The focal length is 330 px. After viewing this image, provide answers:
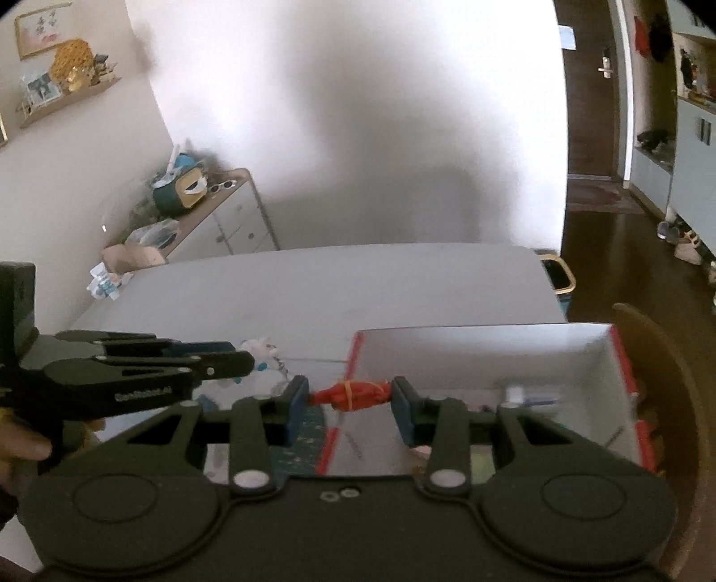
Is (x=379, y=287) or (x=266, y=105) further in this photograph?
(x=266, y=105)

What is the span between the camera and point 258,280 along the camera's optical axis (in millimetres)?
612

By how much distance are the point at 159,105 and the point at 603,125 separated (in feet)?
8.564

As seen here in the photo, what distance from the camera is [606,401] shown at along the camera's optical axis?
0.805ft

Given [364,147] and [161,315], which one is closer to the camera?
[161,315]

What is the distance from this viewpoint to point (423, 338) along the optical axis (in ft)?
1.011

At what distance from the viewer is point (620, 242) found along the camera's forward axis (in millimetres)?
1424

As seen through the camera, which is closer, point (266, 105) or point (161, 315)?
point (161, 315)

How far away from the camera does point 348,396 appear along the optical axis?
0.128 metres

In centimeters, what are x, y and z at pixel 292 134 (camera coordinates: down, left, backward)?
(-60.1, 23.4, -100.3)

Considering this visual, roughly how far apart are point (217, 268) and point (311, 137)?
60.6 cm

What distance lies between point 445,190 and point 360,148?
31.6 cm

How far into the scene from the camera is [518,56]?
685mm

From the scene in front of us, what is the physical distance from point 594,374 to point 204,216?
1043mm

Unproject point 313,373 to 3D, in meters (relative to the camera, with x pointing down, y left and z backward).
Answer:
(0.080, 0.062, -0.426)

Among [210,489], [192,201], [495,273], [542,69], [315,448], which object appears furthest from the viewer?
[192,201]

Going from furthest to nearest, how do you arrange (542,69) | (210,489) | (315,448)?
(542,69) > (315,448) > (210,489)

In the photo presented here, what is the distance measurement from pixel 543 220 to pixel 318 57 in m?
0.944

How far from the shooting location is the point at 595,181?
6.059 ft

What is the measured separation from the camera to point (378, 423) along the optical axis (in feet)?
1.118

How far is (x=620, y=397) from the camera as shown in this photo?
0.214 m

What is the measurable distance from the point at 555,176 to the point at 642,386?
858mm

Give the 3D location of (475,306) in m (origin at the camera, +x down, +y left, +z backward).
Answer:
(-0.007, -0.160, -0.452)
